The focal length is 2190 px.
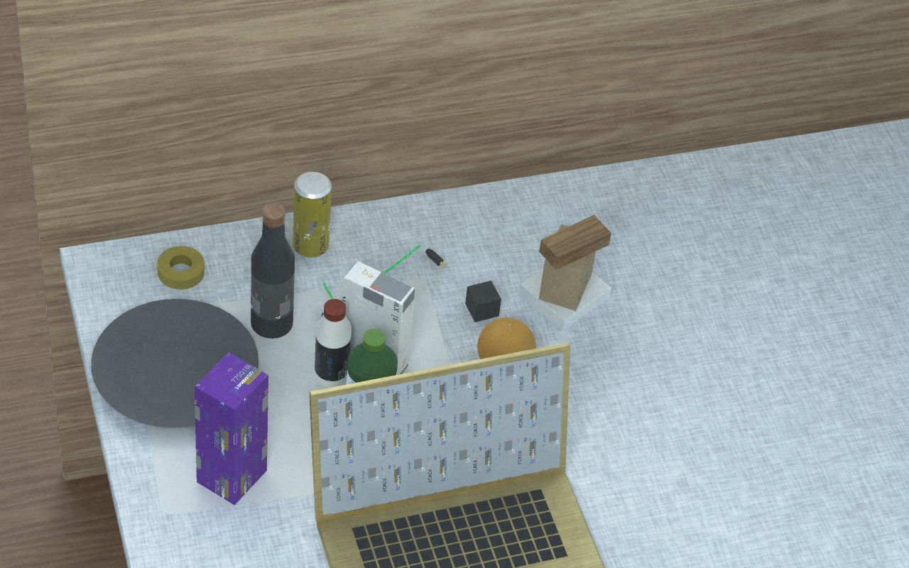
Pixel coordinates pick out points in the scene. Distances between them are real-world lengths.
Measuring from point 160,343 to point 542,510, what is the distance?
59.3cm

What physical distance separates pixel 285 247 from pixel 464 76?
0.595 metres

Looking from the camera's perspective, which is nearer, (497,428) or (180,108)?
(497,428)

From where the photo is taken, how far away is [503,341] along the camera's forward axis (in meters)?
3.034

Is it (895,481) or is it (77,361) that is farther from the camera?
(77,361)

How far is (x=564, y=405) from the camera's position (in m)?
2.902

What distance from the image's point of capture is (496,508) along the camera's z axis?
2.919 m

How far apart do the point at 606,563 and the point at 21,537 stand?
136.9 centimetres

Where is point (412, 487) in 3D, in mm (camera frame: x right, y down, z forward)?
(-55, 269, 2900)

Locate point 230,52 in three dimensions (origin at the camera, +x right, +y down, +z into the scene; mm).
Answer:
(-335, -347, 3277)

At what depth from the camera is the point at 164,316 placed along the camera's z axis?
3096 millimetres

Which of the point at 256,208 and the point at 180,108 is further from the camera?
the point at 256,208

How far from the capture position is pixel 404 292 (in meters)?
2.953

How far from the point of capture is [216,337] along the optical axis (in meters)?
3.083

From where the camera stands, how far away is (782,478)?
3002mm

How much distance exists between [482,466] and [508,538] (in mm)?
103

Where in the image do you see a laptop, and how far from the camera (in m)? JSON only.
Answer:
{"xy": [450, 468], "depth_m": 2.902}

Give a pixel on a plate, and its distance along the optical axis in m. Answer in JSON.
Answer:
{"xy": [165, 358], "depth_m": 3.057}

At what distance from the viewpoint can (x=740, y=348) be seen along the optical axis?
3152mm
